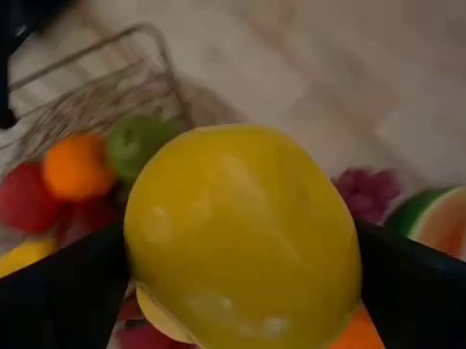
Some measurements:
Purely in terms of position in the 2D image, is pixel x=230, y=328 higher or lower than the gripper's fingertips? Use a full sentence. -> Pixel x=230, y=328 is lower in the 2D image.
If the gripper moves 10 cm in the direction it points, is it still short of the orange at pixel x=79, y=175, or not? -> yes
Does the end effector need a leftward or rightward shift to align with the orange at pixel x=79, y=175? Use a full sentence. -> Relative to my fingers, the orange at pixel x=79, y=175 is on my left.
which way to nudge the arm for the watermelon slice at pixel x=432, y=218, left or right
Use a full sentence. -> Compared with the jaws, the watermelon slice at pixel x=432, y=218 is off to the right.
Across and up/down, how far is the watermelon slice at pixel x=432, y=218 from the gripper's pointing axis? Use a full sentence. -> Aligning the claw with the watermelon slice at pixel x=432, y=218 in gripper coordinates takes 18.1 cm to the right and 7.3 cm down.
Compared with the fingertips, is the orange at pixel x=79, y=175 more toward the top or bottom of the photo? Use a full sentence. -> The orange at pixel x=79, y=175 is nearer the top of the photo than the fingertips.
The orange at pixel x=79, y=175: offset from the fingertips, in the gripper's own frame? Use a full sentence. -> Using the gripper's own axes, the move from the fingertips to the orange at pixel x=79, y=175 is 14.8 cm to the left, 5.1 cm down and 19.9 cm forward.
